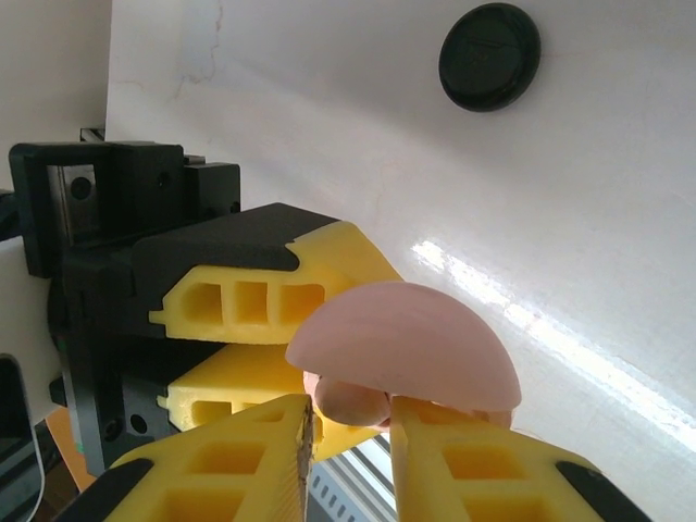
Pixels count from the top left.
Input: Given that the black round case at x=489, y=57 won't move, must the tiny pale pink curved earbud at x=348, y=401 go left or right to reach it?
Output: right
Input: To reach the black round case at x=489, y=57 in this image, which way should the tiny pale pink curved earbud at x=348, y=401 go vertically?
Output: up
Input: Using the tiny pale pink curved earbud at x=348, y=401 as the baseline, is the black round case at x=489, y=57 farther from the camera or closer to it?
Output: farther
